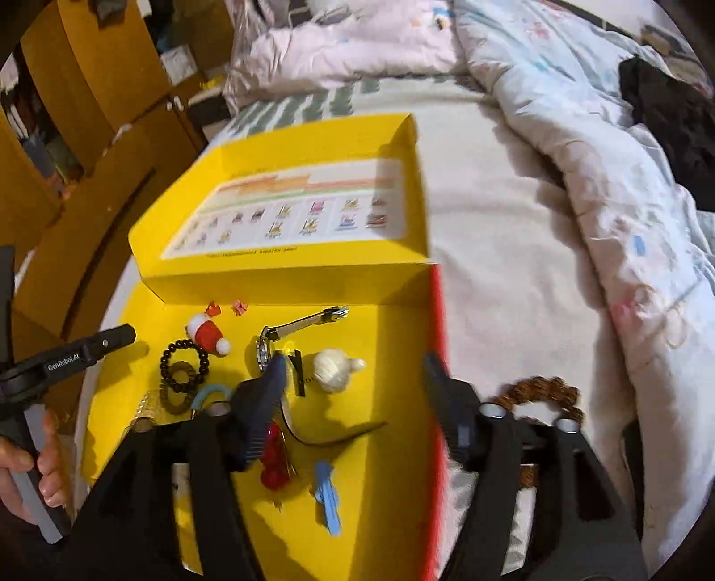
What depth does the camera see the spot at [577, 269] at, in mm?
The camera is 214 millimetres from the spot at [577, 269].
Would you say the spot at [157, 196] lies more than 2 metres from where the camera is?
no
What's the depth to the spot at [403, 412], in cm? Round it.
Its depth is about 18 centimetres.
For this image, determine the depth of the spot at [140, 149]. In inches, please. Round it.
Looks like 29 inches.
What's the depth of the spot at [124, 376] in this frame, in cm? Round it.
It's roughly 22 centimetres from the lens.
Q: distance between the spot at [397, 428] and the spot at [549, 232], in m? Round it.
Around 0.25 metres.
